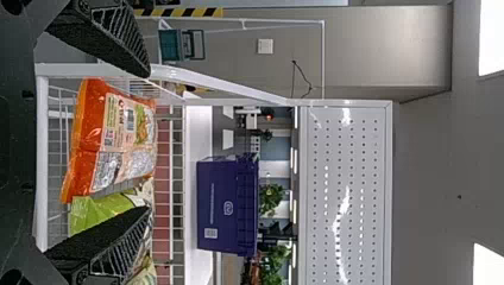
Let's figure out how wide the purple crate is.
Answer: 0.35 m
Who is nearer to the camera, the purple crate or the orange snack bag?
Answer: the orange snack bag
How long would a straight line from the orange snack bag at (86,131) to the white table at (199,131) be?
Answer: 1.16 m
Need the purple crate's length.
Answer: 0.52 m
